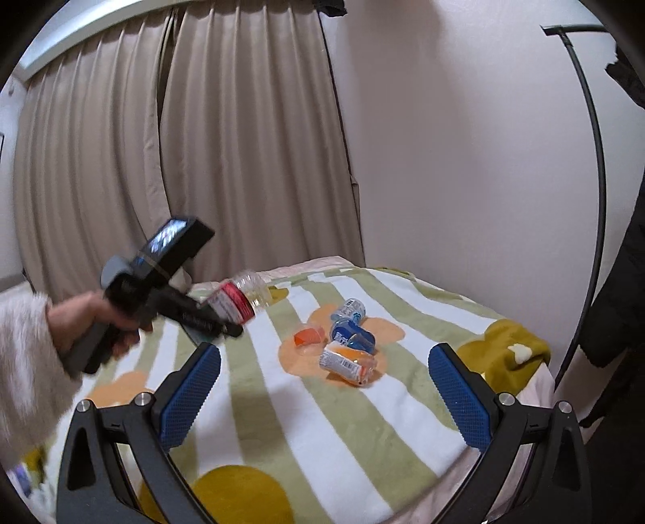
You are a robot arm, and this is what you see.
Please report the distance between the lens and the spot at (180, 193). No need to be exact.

Looks like 104 centimeters.

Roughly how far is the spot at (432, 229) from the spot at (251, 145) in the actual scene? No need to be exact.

Around 94 centimeters.

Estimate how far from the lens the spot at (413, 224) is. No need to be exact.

The camera is 92 centimeters from the spot at (413, 224).

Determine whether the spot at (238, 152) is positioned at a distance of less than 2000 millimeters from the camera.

Yep

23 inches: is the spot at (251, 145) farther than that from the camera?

Yep

